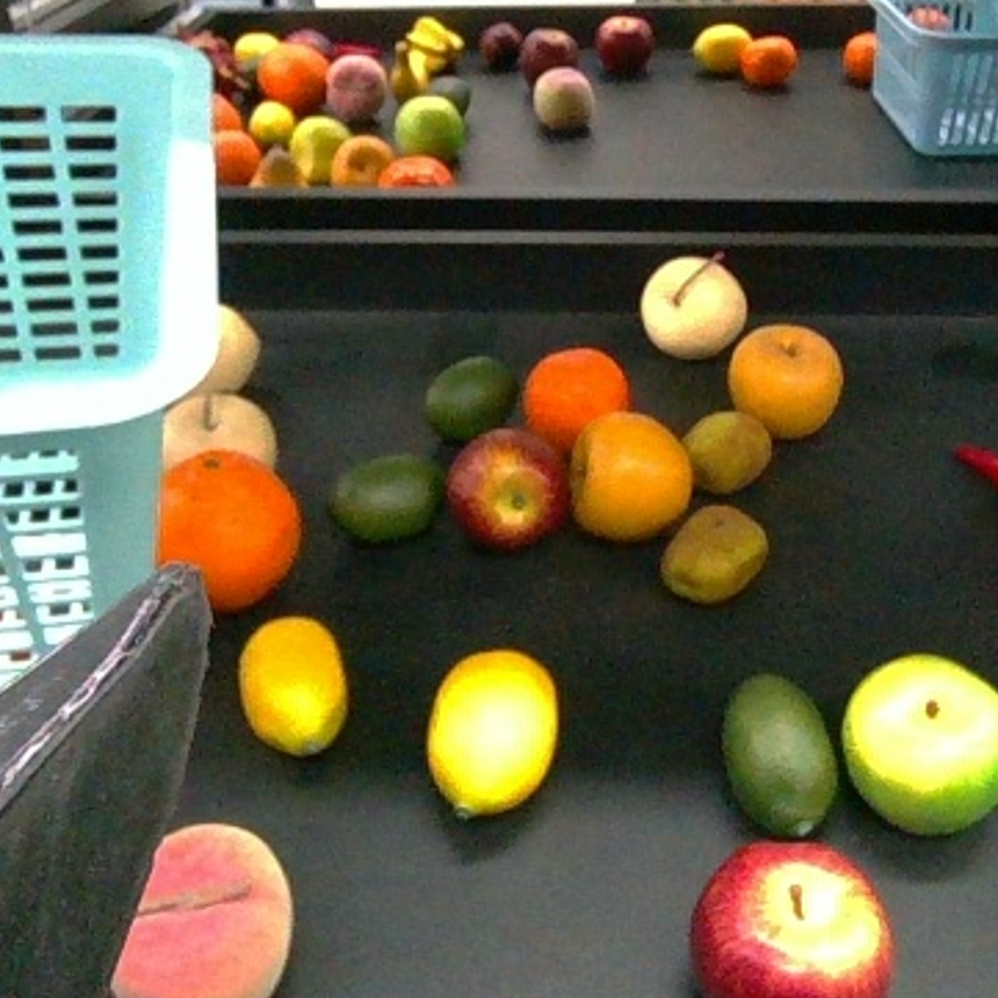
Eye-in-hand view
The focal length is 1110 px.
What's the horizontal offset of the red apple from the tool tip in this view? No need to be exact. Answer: right: 3 inches
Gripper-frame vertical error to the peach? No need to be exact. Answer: down: 14 inches
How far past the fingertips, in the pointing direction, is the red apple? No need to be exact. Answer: 8 inches
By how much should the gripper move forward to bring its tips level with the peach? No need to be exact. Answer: 8 inches
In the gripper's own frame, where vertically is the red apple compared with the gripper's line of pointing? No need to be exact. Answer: down: 14 inches
